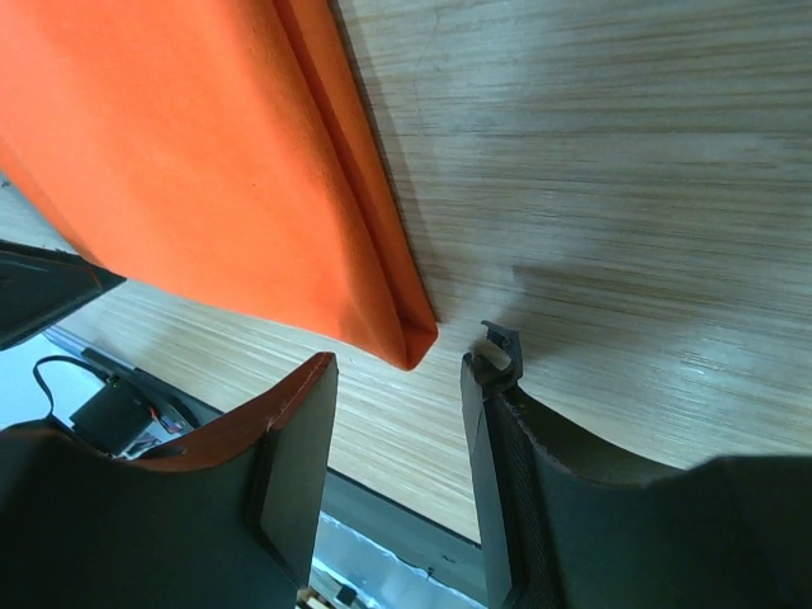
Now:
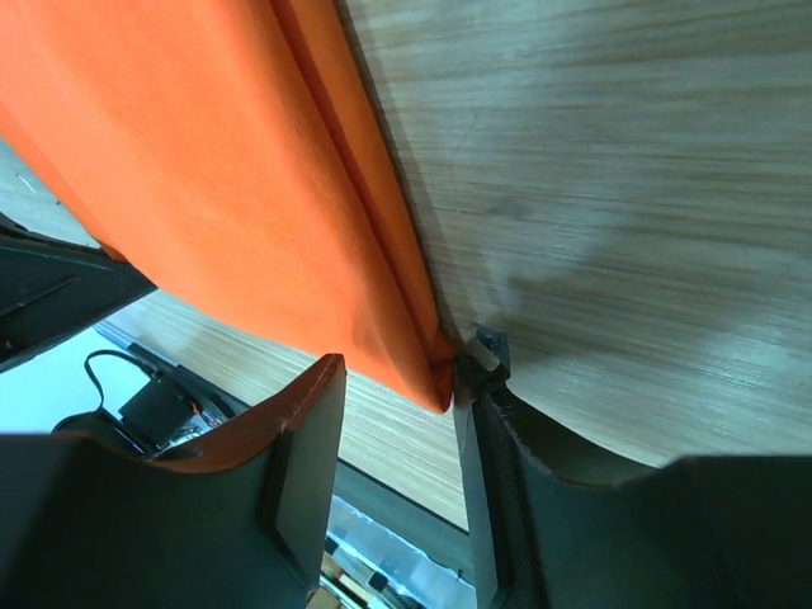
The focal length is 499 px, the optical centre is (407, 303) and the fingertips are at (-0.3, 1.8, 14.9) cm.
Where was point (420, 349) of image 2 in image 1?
[393, 306]
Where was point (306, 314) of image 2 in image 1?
[271, 272]
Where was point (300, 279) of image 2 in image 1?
[263, 229]
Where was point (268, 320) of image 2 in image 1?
[232, 286]
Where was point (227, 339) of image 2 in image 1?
[191, 330]
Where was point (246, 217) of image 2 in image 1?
[203, 161]
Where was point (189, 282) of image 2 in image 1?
[142, 248]
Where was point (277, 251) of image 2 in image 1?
[239, 198]
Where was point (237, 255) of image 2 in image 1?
[199, 210]
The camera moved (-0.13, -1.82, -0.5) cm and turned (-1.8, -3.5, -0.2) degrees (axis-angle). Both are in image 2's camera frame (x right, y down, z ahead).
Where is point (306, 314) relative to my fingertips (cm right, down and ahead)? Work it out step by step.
In image 1: (271, 272)
Lens distortion: small
Without the rotation = (271, 272) rotated by (1.8, 3.5, 0.2) degrees = (303, 256)
Parallax in y = 256 − 314 = -58 px
Pixels from centre = 256 − 303 = -47 px
Depth = (focal length × move down − pixels from centre × move ahead) / parallax = (499 × (-1.82) − (-47) × (-0.5)) / (-58) = (-908.18 − 23.5) / (-58) = -931.68 / (-58) = 16.1 cm
Right of the camera = (x − centre x) × depth / focal length = (306 − 407) × 16.1 / 499 = -3.3 cm
Down from the camera = (y − centre y) × depth / focal length = (314 − 303) × 16.1 / 499 = 0.4 cm
From the fingertips = (right, down, depth) − fingertips = (-3.3, 0.4, 16.1) − (-0.3, 1.8, 14.9) = (-3.0, -1.4, 1.2) cm
Between the fingers? no
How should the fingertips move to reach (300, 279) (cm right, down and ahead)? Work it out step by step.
In image 1: (263, 229)
Lens distortion: small
Without the rotation = (263, 229) rotated by (1.8, 3.5, 0.2) degrees = (295, 214)
Parallax in y = 214 − 279 = -65 px
Pixels from centre = 214 − 303 = -89 px
Depth = (focal length × move down − pixels from centre × move ahead) / parallax = (499 × (-1.82) − (-89) × (-0.5)) / (-65) = (-908.18 − 44.5) / (-65) = -952.68 / (-65) = 14.7 cm
Right of the camera = (x − centre x) × depth / focal length = (300 − 407) × 14.7 / 499 = -3.2 cm
Down from the camera = (y − centre y) × depth / focal length = (279 − 303) × 14.7 / 499 = -0.7 cm
From the fingertips = (right, down, depth) − fingertips = (-3.2, -0.7, 14.7) − (-0.3, 1.8, 14.9) = (-2.9, -2.5, -0.2) cm
Between the fingers? no
